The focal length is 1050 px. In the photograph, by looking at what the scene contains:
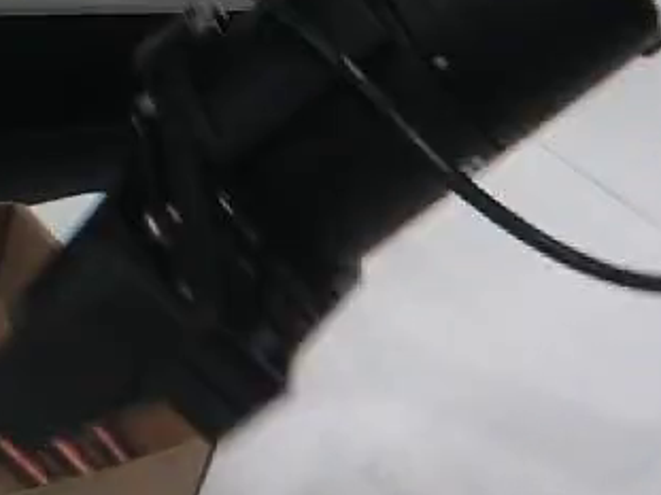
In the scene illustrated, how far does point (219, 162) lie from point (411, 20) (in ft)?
0.192

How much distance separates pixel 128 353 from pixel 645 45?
5.95 inches

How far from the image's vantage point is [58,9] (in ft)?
2.035

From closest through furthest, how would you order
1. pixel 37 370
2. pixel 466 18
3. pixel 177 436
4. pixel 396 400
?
pixel 466 18 → pixel 37 370 → pixel 177 436 → pixel 396 400

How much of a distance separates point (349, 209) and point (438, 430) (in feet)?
0.904

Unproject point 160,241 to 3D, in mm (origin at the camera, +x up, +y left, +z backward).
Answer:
(1, 41, -267)

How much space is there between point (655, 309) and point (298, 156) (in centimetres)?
48.3

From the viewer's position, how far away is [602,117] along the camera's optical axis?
2.549 ft

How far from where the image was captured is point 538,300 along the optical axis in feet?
2.129

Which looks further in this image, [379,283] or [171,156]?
[379,283]

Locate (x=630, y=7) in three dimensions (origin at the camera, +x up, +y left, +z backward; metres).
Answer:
(0.055, -0.069, -0.238)

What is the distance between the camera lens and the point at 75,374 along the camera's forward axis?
0.944ft

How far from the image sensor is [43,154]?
0.612 meters

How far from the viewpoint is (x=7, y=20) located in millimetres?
602

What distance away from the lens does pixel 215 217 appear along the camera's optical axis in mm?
264

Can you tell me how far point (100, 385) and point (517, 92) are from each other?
0.134 m

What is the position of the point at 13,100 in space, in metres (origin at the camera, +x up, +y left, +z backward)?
(0.083, 0.178, -0.634)

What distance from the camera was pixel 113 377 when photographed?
0.933ft

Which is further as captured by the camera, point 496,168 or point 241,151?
point 496,168

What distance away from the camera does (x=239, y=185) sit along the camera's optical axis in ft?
0.874

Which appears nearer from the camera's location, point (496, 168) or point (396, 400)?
point (396, 400)

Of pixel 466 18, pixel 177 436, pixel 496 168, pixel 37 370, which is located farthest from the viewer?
pixel 496 168

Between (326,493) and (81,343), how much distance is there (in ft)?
0.674
